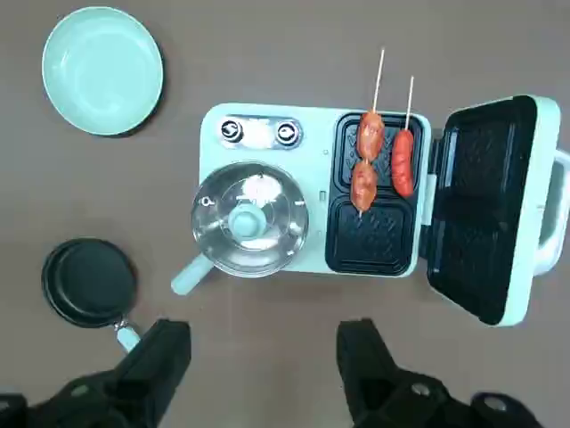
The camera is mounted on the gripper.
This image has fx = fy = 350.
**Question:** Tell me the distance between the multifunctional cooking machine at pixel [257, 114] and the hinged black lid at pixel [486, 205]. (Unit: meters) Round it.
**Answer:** Around 0.34 meters.

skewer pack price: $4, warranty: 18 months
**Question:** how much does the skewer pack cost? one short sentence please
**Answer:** the skewer pack costs $4.

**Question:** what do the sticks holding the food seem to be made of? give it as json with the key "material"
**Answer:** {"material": "wood"}

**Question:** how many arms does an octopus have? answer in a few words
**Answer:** eight arms

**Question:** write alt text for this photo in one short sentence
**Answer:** a mint green cooking appliance with a covered pan and skewered sausages on its open grill, seen from above between two black gripper fingers.

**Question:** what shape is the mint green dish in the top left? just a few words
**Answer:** round, like a circle

